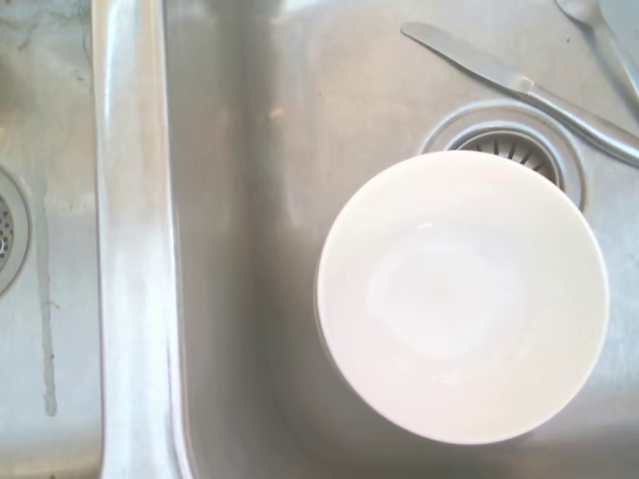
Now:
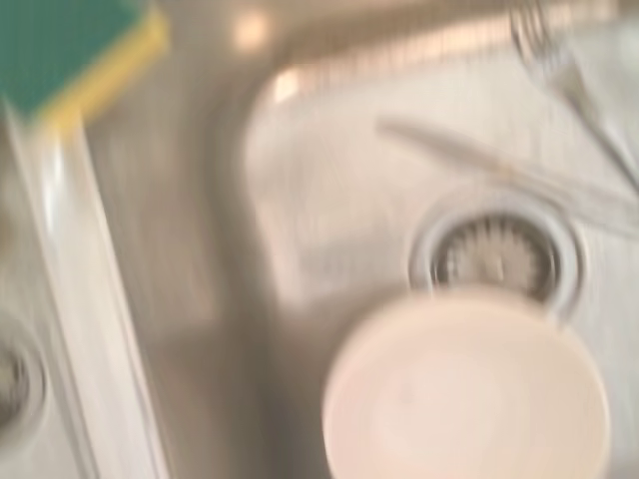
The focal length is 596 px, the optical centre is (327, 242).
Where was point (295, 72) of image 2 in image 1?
out of view
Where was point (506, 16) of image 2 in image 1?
out of view
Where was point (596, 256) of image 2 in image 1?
[599, 184]
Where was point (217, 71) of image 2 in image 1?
out of view
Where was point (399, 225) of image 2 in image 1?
[412, 126]
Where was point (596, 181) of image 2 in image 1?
[606, 111]
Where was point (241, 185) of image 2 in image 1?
[263, 63]
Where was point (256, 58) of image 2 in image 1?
out of view
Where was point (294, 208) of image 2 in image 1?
[311, 95]
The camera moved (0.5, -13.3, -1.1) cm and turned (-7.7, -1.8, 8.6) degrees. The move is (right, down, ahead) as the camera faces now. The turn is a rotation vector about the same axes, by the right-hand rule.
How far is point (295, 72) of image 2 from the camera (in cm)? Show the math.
In image 1: out of view, so can't triangulate
Estimated depth ≈ 40.7 cm
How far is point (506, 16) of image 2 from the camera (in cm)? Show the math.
In image 1: out of view, so can't triangulate
Estimated depth ≈ 40.1 cm
